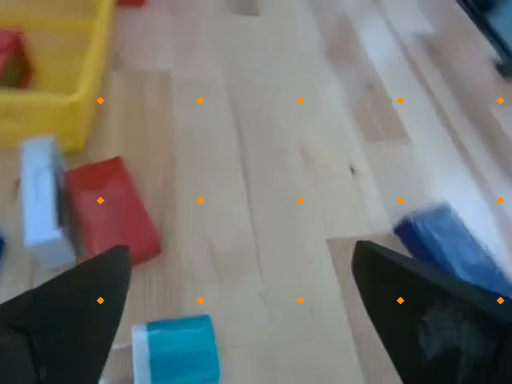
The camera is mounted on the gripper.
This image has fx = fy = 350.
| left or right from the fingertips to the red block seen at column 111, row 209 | left |
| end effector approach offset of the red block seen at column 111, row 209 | 7.4 cm |
